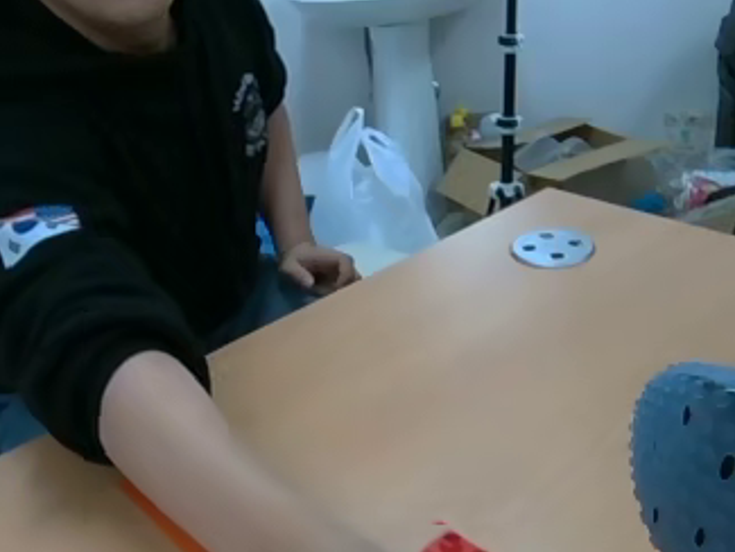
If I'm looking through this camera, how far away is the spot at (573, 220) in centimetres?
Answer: It's about 92.4 cm away.
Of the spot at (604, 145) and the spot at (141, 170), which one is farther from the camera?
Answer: Looks like the spot at (604, 145).
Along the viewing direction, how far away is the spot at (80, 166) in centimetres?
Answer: Approximately 72.6 cm.
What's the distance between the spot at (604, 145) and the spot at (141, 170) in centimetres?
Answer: I'd say 177.9 cm.
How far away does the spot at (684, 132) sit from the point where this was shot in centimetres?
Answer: About 261.4 cm from the camera.
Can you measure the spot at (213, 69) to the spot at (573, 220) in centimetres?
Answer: The distance is about 38.8 cm.
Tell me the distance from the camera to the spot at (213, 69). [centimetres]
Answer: Roughly 90.5 cm from the viewpoint.
